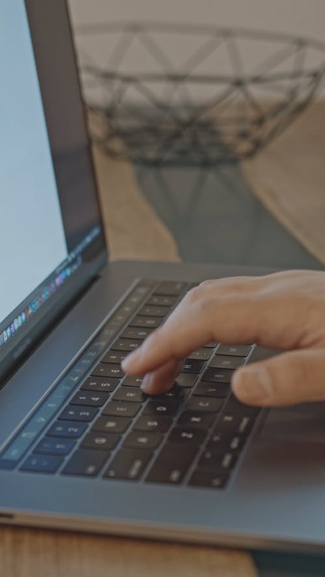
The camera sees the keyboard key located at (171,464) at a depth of 59.0 cm.
